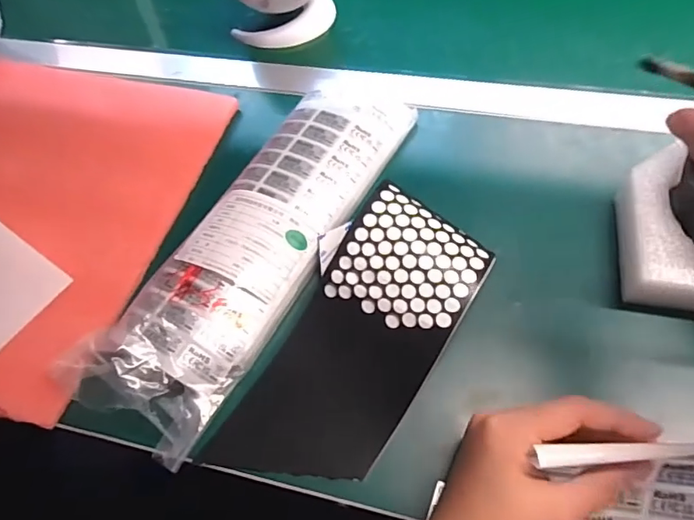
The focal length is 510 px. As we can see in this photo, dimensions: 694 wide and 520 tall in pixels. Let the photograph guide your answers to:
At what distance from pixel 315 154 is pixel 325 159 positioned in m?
0.010

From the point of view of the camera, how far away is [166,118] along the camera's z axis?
19.34 inches

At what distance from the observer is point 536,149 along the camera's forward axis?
0.459 meters

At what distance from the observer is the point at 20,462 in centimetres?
69.0

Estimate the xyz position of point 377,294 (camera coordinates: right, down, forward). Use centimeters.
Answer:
(2.1, 2.4, 35.9)

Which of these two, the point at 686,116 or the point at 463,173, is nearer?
the point at 686,116

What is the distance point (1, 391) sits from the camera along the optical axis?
37.5cm

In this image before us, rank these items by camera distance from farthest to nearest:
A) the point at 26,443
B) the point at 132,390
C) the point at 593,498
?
the point at 26,443 → the point at 132,390 → the point at 593,498

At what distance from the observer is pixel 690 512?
27.6cm

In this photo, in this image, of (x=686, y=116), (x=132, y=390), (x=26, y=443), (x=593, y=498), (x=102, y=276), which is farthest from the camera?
(x=26, y=443)

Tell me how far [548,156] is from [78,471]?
761 millimetres

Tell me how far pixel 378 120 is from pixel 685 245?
253 mm

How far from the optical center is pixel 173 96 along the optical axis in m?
0.509

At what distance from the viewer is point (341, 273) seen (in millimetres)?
370

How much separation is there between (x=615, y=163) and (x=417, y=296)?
226mm

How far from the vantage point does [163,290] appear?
376mm

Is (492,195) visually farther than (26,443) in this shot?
No

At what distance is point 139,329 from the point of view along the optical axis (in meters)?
0.348

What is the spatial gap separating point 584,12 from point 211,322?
2.260 ft

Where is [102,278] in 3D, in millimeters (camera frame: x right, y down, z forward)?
(-199, 15, 418)

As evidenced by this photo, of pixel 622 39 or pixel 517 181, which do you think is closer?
pixel 517 181

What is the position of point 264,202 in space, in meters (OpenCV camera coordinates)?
(-0.065, -0.045, 0.402)

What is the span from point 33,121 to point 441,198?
1.273ft
